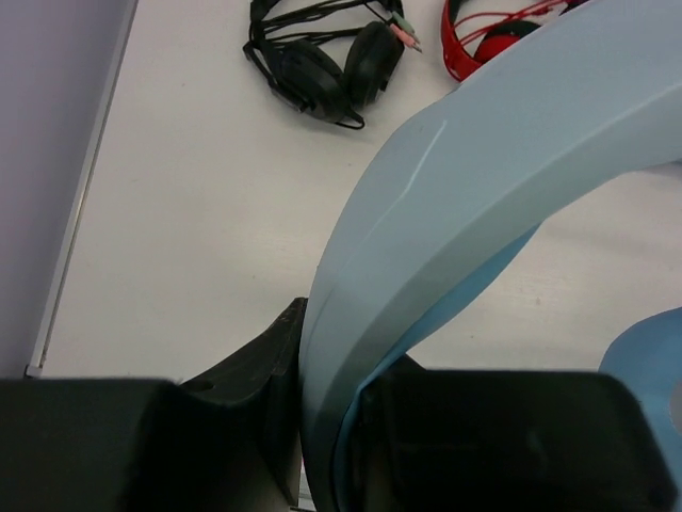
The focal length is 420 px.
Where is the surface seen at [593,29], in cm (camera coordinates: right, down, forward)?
(4.1, -3.8, 6.7)

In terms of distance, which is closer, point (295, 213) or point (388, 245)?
point (388, 245)

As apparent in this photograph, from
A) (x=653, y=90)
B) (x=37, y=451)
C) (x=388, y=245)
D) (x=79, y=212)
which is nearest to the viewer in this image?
(x=37, y=451)

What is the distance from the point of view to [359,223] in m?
0.088

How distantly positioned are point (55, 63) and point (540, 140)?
0.540 m

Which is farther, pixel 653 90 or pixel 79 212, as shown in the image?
pixel 79 212

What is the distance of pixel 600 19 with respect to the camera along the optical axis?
2.65 inches

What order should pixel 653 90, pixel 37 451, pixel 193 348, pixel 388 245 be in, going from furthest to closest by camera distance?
pixel 193 348 > pixel 388 245 > pixel 653 90 > pixel 37 451

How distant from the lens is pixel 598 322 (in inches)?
16.72

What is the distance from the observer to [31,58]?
16.14 inches

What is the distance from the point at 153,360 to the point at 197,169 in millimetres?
211

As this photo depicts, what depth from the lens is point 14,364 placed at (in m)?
0.447

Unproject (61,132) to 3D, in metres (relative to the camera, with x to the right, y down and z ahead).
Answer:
(-0.315, -0.143, 0.459)

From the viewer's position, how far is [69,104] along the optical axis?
0.463 metres

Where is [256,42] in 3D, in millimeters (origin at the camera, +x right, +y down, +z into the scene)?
(-93, -234, 441)

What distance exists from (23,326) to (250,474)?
51.7 centimetres

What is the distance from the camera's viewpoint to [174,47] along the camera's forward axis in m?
0.482

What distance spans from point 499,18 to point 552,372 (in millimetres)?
537

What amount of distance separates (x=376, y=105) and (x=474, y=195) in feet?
1.416

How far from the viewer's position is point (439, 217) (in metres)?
0.069

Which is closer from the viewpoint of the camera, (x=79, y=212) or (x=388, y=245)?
(x=388, y=245)

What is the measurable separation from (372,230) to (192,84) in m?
0.476

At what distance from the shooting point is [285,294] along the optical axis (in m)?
0.439
